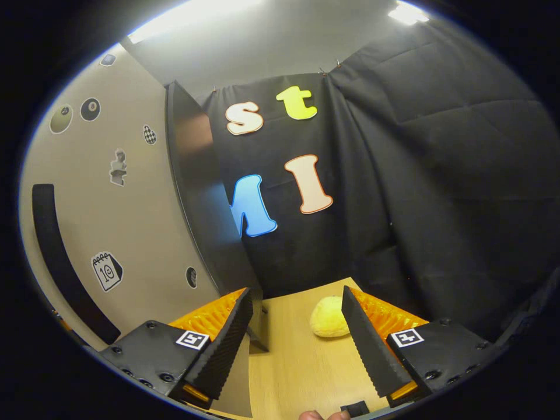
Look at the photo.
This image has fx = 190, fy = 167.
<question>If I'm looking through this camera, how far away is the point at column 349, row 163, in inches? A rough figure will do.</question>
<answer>around 32in</answer>
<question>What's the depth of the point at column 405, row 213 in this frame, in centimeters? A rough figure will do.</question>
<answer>around 62cm</answer>
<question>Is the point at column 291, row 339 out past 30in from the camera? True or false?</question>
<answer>false</answer>
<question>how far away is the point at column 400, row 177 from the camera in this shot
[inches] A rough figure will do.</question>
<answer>around 24in</answer>
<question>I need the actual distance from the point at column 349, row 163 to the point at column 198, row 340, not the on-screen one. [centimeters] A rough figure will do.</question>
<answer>around 90cm</answer>
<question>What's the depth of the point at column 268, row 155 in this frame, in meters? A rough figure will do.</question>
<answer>around 0.87m</answer>
